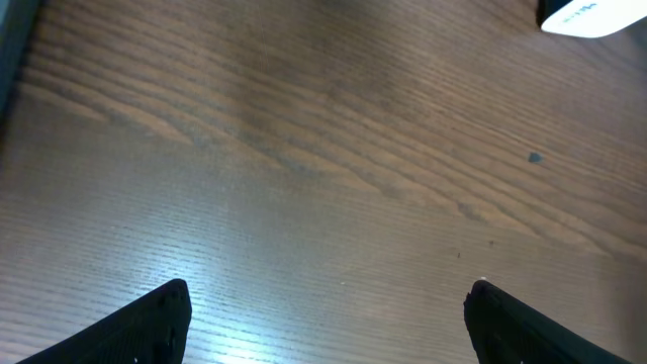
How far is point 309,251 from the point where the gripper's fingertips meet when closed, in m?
0.19

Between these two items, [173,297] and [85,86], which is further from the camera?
[85,86]

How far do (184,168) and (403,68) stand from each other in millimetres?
204

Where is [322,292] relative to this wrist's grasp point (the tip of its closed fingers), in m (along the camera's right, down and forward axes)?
(-0.001, 0.061, 0.188)

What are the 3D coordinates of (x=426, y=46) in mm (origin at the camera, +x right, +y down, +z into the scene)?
(91, -124, 296)

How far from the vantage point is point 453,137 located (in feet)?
1.01

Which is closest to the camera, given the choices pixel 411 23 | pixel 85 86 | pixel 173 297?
pixel 173 297

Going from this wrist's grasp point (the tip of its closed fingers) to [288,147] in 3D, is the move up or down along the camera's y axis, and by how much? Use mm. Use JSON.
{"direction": "up", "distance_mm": 63}

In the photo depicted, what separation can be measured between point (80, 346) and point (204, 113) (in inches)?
8.51

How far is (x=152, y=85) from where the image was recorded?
0.799 feet

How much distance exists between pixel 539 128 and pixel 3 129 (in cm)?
45.1

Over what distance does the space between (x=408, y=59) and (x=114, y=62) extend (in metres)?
0.24

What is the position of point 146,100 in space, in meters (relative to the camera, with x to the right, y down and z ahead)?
(-0.134, -0.061, 0.243)

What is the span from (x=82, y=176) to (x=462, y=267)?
0.33 m

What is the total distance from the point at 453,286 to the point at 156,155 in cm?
28.7

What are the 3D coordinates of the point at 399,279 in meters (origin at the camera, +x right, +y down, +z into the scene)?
(0.068, 0.089, 0.301)

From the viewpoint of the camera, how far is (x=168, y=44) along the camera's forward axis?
245mm

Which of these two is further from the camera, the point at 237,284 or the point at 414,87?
the point at 414,87

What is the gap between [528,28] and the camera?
0.32 metres

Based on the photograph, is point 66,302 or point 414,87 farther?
point 414,87

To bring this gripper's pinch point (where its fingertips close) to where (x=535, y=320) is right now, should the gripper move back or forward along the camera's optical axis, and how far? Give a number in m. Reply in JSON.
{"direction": "back", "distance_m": 0.027}

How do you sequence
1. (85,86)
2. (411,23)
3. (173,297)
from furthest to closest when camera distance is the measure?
(411,23), (85,86), (173,297)

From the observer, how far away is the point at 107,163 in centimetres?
23.9

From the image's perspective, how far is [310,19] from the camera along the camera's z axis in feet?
0.89

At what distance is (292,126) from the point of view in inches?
10.65

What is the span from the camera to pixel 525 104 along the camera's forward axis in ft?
1.07

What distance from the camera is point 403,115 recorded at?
11.57 inches
